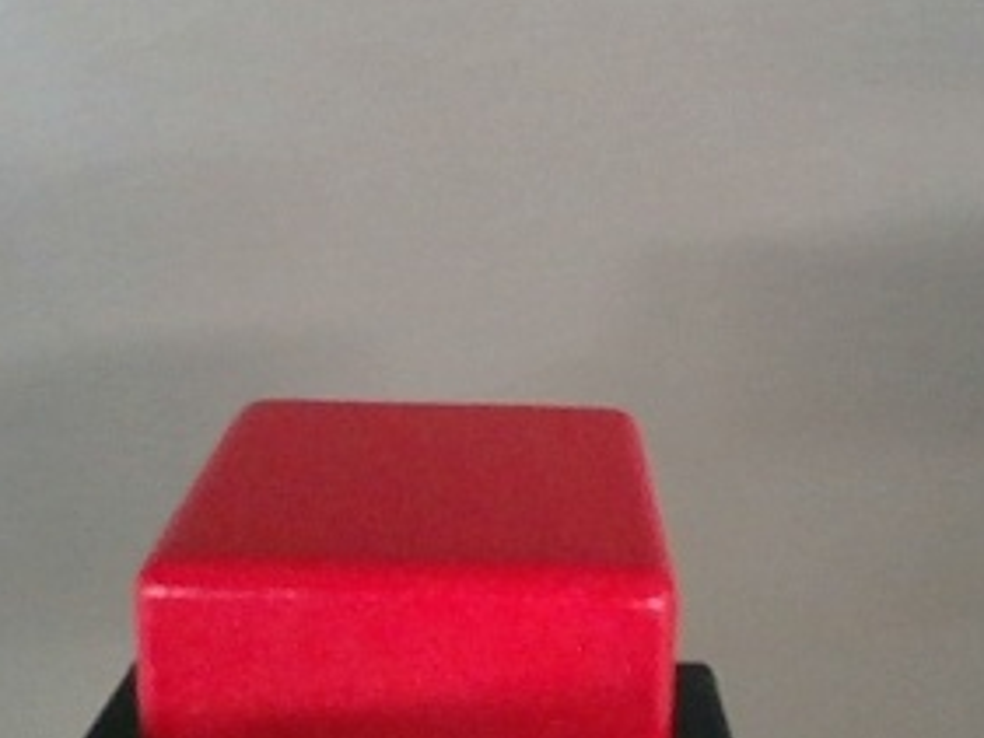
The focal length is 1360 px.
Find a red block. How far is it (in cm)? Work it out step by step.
Pixel: (404, 606)
Endpoints: (142, 706), (671, 718)
Apparent size = √((671 - 142)² + (718 - 706)²) = 529 px
Physical size ≈ 4.9 cm
Depth = focal length × physical size / apparent size = 1360 × 4.9 / 529 = 12.6 cm
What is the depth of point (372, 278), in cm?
32.4
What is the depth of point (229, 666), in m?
0.12
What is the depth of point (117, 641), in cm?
34.7
